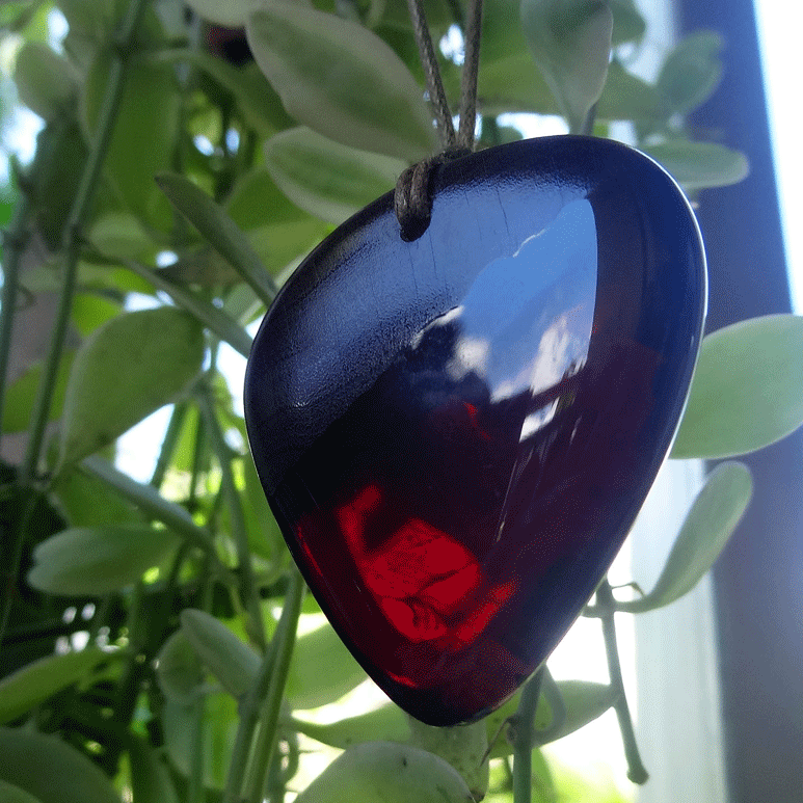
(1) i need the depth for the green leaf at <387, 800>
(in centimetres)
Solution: 12.7
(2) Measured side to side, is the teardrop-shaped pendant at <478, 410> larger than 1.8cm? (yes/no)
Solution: yes
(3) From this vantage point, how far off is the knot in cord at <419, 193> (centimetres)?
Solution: 11.8
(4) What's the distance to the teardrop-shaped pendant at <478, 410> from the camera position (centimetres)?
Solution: 11.2
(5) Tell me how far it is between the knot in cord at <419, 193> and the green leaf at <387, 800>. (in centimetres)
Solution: 5.5
